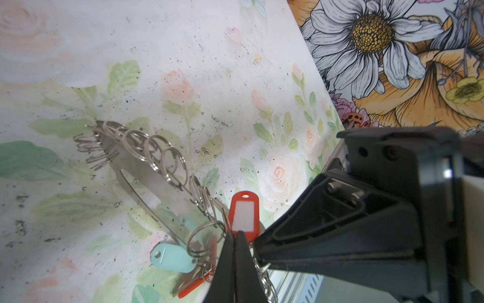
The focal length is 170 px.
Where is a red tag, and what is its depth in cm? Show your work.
Position in the image: (244, 209)
Opposite edges: (228, 217), (259, 215)
Span in pixels = √((259 - 228)² + (217 - 215)²) = 31 px
True span ≈ 2.2 cm
Depth = focal length · true span / span in pixels = 170 · 2.2 / 31 = 12.1 cm
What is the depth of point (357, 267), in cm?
8.4
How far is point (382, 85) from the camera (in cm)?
49.9
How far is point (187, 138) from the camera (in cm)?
23.3
